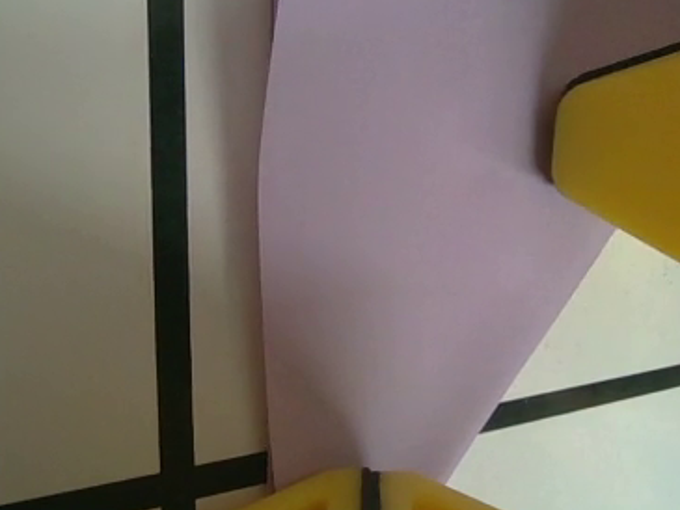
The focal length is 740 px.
**Question:** How far from the camera would you say the thin lavender paper sheet near (x=401, y=274) is, in cm?
**Answer:** Close to 10 cm.

**Question:** Let me know the depth of the spot at pixel (x=36, y=365). I need it in cm.
**Answer:** 8 cm or so.

**Question:** distance camera the spot at pixel (x=651, y=110)
I need it in cm.
**Answer:** 9 cm, roughly.

